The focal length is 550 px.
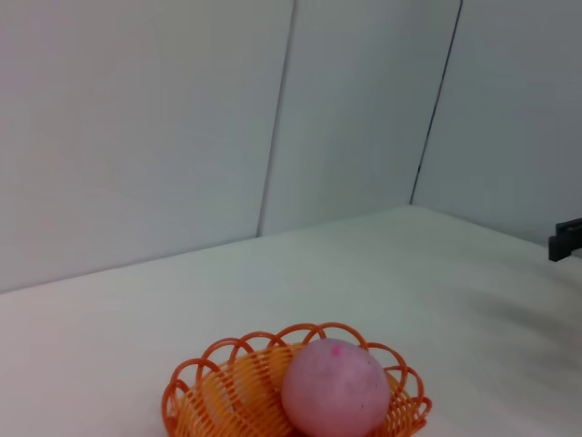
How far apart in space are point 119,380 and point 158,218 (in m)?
0.210

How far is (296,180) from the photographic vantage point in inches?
27.20

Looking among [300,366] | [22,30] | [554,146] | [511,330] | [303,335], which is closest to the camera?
[300,366]

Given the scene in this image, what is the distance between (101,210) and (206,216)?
5.02 inches

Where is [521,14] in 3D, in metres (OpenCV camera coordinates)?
(0.345, -0.302, 0.816)

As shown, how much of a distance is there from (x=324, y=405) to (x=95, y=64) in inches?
12.48

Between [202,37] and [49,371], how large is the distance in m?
0.317

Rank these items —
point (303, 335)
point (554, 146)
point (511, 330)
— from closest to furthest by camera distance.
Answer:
point (303, 335), point (511, 330), point (554, 146)

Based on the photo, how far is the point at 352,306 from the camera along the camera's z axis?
0.527 m

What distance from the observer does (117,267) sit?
0.528m

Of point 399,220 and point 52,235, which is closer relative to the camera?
point 52,235

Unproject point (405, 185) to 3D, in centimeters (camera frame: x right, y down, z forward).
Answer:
(19.9, -6.0, 91.6)

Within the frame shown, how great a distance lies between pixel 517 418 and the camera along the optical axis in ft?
1.301

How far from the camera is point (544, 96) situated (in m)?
0.817

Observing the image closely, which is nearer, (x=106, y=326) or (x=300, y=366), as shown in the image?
(x=300, y=366)

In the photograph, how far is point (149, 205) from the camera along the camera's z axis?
531 mm

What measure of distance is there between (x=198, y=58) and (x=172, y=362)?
0.282m

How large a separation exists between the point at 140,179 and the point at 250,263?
5.82 inches

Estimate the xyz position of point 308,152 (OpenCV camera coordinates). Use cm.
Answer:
(3.0, -8.6, 68.9)

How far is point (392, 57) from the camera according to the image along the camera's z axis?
0.762 meters

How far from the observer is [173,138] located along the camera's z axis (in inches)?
20.70

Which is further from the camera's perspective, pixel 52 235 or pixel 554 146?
pixel 554 146

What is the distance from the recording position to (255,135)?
60.8 cm
